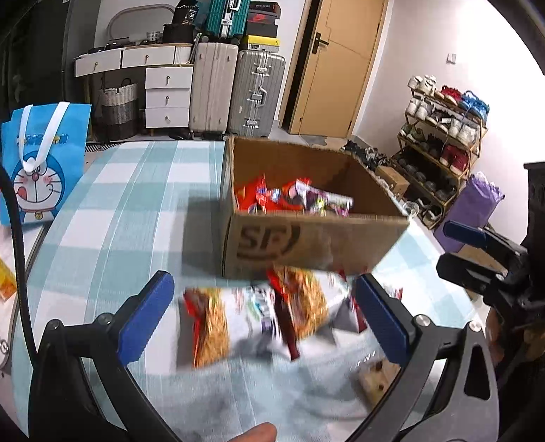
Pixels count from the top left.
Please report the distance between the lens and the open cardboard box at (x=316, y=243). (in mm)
The depth is 253 mm.
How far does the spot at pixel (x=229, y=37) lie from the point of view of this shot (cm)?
The camera is 136 cm from the spot at pixel (x=229, y=37).
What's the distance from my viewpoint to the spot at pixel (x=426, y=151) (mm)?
Roughly 1598 mm from the viewpoint.
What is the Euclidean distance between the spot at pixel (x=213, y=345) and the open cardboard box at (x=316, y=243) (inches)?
Roughly 6 in.
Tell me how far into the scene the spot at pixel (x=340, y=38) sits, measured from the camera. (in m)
Maybe 1.82 m.
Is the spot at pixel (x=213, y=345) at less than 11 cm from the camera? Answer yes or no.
no
